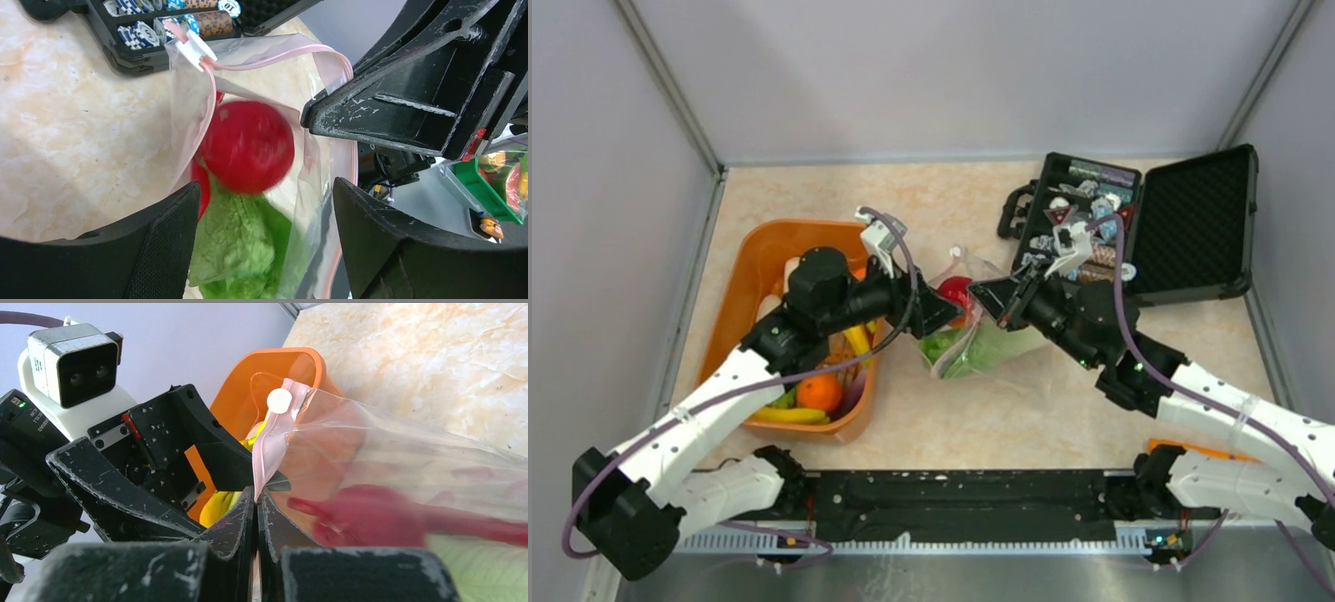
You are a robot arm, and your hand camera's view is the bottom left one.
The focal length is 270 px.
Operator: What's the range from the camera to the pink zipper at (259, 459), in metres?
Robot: 0.145 metres.
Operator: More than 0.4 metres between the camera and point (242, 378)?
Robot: Yep.
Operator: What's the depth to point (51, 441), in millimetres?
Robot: 213 millimetres.
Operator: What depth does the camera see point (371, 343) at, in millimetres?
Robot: 537 millimetres.
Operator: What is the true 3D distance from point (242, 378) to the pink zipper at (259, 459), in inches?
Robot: 17.5 inches.
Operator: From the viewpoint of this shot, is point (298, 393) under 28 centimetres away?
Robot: Yep.
